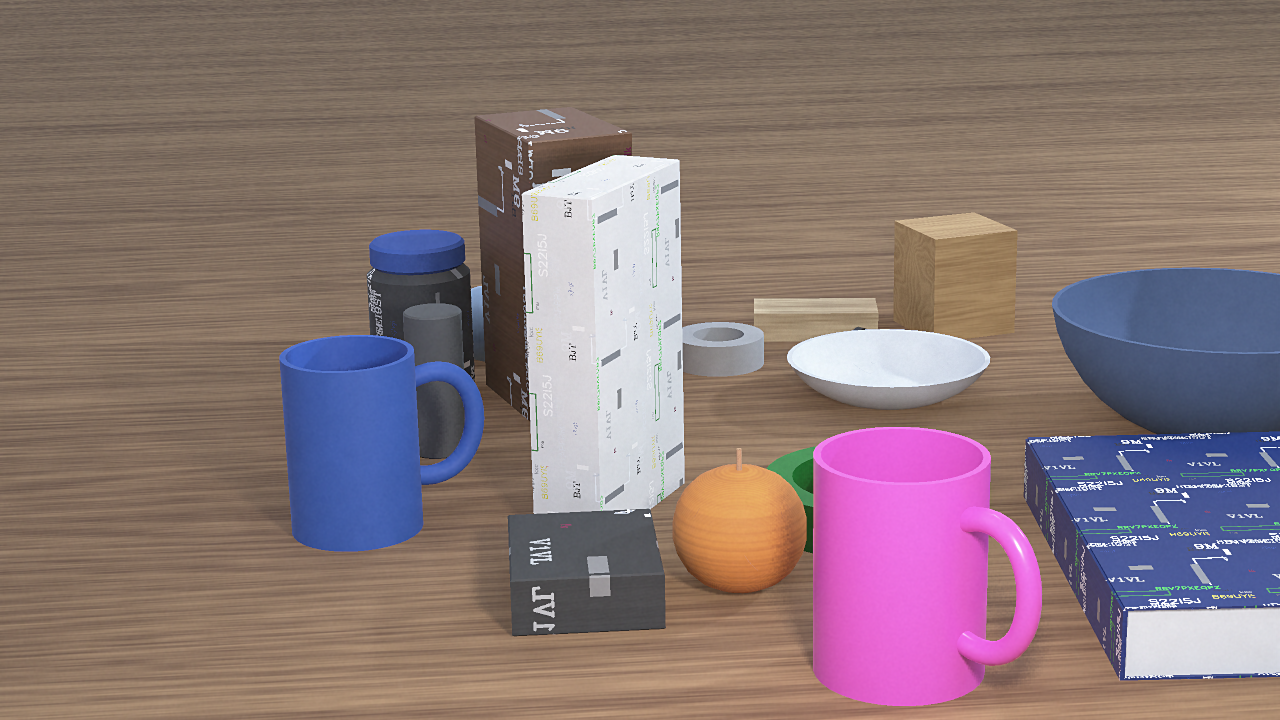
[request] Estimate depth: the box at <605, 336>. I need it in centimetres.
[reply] 101.5 centimeters
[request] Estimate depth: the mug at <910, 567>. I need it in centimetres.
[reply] 84.6 centimeters
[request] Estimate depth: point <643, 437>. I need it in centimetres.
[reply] 106.7 centimeters
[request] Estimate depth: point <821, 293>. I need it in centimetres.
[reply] 148.8 centimeters
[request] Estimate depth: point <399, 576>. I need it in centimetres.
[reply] 100.7 centimeters
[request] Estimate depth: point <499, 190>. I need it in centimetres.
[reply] 122.2 centimeters
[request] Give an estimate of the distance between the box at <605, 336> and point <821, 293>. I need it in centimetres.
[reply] 49.6 centimeters
